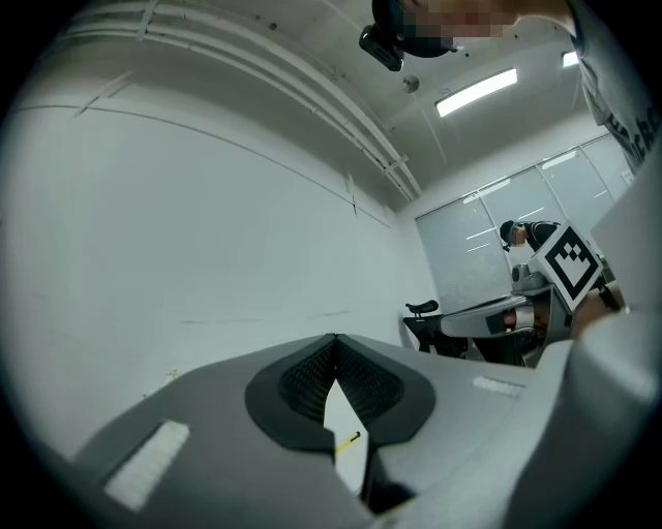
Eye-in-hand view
Give the depth of the surface at (281,259) relative to the camera.
Options: 0.49 m | 0.82 m | 0.18 m | 0.30 m
-> 0.82 m
What depth does the camera see the surface at (394,223) at?
Options: 2.32 m | 1.18 m
-> 2.32 m
Which is farther away in this picture, the surface at (431,243) or the surface at (314,217)?
Options: the surface at (314,217) | the surface at (431,243)
-> the surface at (431,243)
What's the as-the-crow-flies distance from the surface at (431,243) to the surface at (394,223)?
Options: 0.30 m | 0.64 m
-> 0.64 m
